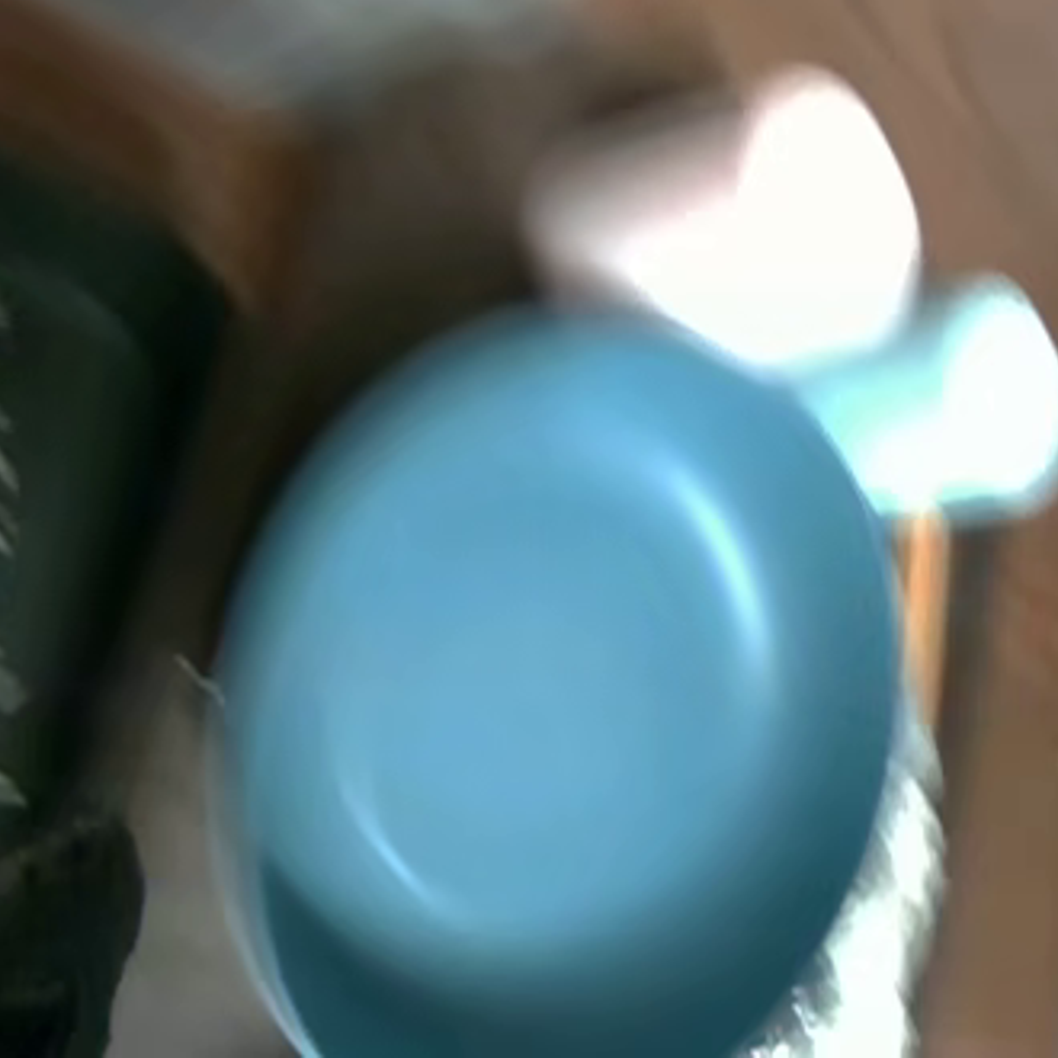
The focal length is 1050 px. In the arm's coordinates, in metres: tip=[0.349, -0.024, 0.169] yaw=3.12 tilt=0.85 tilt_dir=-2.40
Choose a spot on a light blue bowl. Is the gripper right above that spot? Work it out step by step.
Light blue bowl: pixel (559, 658)
Spot straight below the gripper: (134, 682)
Offset right in the image ≈ 0.111 m
Offset up in the image ≈ 0.001 m
Image right, in the arm's axes = (cos(yaw), sin(yaw)) = (cos(3.12), sin(3.12)) = (-1.000, 0.022)
Image up, in the arm's axes = (-sin(yaw), cos(yaw)) = (-0.022, -1.000)
Move = offset right × image right + offset up × image up = 0.111 × (-1.000, 0.022) + 0.001 × (-0.022, -1.000) = (-0.111, 0.001) m
Goal = tip + move = (0.349, -0.024) + (-0.111, 0.001) = (0.238, -0.023) m
Length of the move = √((-0.111)² + 0.001²) = 0.111 m
Lined up (within 0.02 m)? 0.111 ≥ 0.02, so no
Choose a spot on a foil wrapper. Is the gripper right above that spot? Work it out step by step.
Foil wrapper: pixel (867, 998)
Spot straight below the gripper: (134, 682)
Offset right in the image ≈ 0.252 m
Offset up in the image ≈ -0.127 m
Image right, in the arm's axes = (cos(yaw), sin(yaw)) = (cos(3.12), sin(3.12)) = (-1.000, 0.022)
Image up, in the arm's axes = (-sin(yaw), cos(yaw)) = (-0.022, -1.000)
Move = offset right × image right + offset up × image up = 0.252 × (-1.000, 0.022) + (-0.127) × (-0.022, -1.000) = (-0.249, 0.133) m
Goal = tip + move = (0.349, -0.024) + (-0.249, 0.133) = (0.100, 0.109) m
Length of the move = √((-0.249)² + 0.133²) = 0.282 m
Lined up (within 0.02 m)? 0.282 ≥ 0.02, so no
